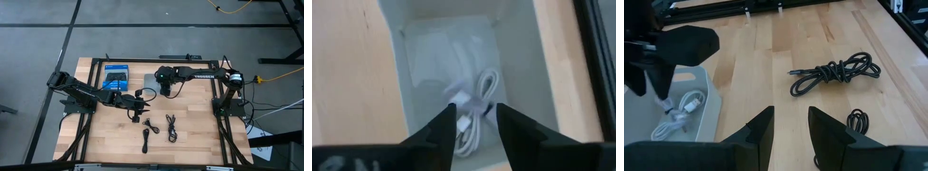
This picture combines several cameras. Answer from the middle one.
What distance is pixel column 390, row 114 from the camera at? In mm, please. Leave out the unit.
187
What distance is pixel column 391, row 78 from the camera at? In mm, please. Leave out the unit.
188
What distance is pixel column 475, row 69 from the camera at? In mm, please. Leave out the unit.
206
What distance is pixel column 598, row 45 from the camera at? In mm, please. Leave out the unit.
222
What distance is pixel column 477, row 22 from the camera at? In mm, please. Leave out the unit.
212
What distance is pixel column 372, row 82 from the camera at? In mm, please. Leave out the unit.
186
